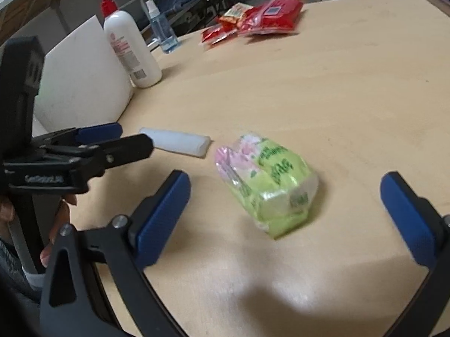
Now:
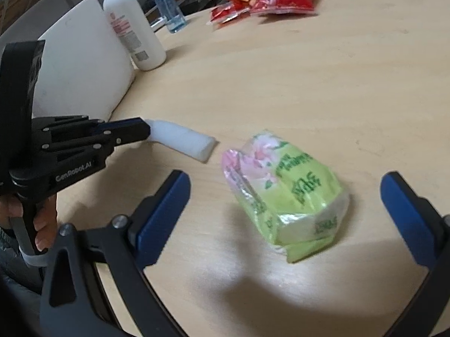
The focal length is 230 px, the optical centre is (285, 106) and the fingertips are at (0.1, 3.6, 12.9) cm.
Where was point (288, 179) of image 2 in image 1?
[267, 165]
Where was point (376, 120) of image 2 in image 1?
[346, 120]
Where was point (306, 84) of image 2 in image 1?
[285, 94]
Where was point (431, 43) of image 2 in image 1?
[399, 52]
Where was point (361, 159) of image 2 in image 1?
[332, 153]
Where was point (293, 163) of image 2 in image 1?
[271, 153]
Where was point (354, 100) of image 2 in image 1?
[326, 105]
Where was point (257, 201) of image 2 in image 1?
[244, 186]
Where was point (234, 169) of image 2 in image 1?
[225, 162]
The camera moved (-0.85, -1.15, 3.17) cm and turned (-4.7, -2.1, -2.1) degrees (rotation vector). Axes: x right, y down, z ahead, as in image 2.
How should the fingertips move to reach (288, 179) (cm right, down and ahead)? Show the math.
Match in image 1: (267, 165)
Lens distortion: small
Without the rotation = (267, 165) rotated by (4.7, 2.1, 2.1) degrees = (274, 145)
Parallax in y = 145 - 179 = -34 px
Pixels from centre = 145 - 106 = 39 px
Depth = (focal length * move down - pixels from centre * move ahead) / parallax = (230 * (-1.15) - 39 * 3.17) / (-34) = (-264.5 - 123.63) / (-34) = -388.13 / (-34) = 11.4 cm
Right of the camera = (x - centre x) * depth / focal length = (288 - 285) * 11.4 / 230 = 0.1 cm
Down from the camera = (y - centre y) * depth / focal length = (179 - 106) * 11.4 / 230 = 3.6 cm
From the fingertips = (right, down, depth) - fingertips = (0.1, 3.6, 11.4) - (0.1, 3.6, 12.9) = (0.0, 0.0, -1.5) cm
Is that point where the fingertips would close? yes
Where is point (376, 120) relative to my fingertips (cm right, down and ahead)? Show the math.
Match in image 1: (346, 120)
Lens distortion: too large to triangulate
Depth ≈ 15.9 cm
Right of the camera ≈ 6.7 cm
Down from the camera ≈ 1.0 cm
From the fingertips = (right, down, depth) - fingertips = (6.7, 1.0, 15.9) - (0.1, 3.6, 12.9) = (6.6, -2.6, 3.0) cm
Is that point where the fingertips would close? no
